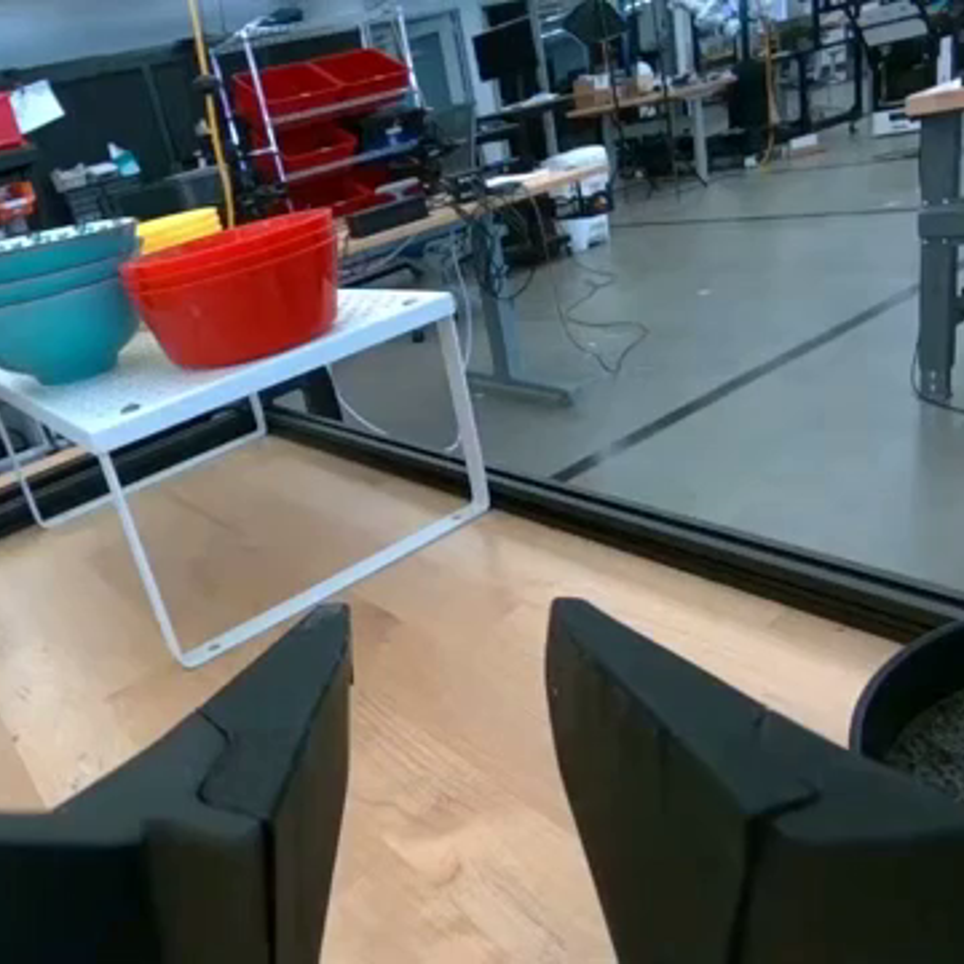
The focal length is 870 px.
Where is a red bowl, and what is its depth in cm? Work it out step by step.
Position in the image: (226, 319)
Edge pixels: (152, 332), (335, 290)
Size in the image = sqrt((335 - 152)^2 + (332 - 290)^2) = 188 px
True size ≈ 9.8 cm
Depth = focal length * true size / size in the image = 870 * 9.8 / 188 = 45.4 cm
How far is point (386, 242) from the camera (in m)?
2.85
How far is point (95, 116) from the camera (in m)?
3.80
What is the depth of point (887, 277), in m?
3.65
